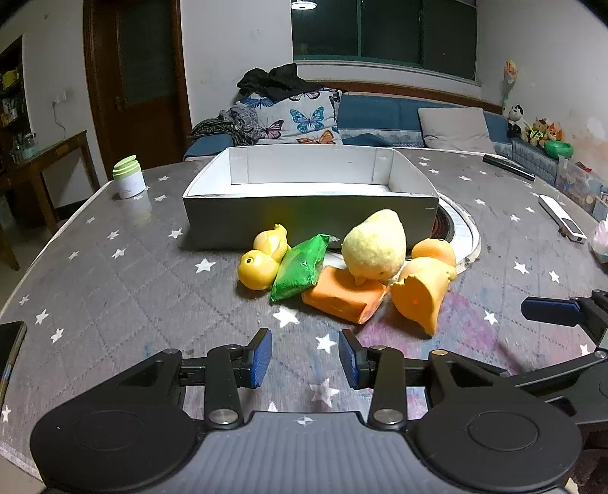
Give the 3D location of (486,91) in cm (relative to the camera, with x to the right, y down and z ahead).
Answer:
(192.0, -188.5, 212.1)

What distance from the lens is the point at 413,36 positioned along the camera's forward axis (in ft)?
6.571

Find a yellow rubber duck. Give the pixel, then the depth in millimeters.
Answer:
(262, 262), 257 millimeters

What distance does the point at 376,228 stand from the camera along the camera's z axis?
22.2 centimetres

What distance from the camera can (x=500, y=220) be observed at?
379 millimetres

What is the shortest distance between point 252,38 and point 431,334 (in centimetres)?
217.0

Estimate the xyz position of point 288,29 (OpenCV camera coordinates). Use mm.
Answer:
(-128, -1705, 1486)

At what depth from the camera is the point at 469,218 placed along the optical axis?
387mm

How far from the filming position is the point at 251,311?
0.833 ft

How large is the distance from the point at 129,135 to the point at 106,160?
30.1 centimetres

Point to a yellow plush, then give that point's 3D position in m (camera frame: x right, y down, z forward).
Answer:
[374, 247], at (0.052, -0.016, 0.215)

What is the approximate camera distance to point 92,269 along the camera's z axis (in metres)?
0.310

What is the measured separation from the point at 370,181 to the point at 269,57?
5.957 ft

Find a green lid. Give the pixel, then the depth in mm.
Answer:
(126, 166), 461 mm

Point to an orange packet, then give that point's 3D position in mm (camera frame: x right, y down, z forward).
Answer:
[342,296], at (30, 24, 230)

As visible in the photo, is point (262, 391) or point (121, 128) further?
point (121, 128)

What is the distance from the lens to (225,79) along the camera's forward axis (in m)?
1.662

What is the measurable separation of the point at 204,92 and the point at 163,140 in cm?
57.6

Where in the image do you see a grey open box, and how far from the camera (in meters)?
(304, 212), 0.290 meters

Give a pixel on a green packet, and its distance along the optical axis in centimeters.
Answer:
(300,269), 24.6 centimeters

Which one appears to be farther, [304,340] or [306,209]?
[306,209]

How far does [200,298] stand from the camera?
0.267 m
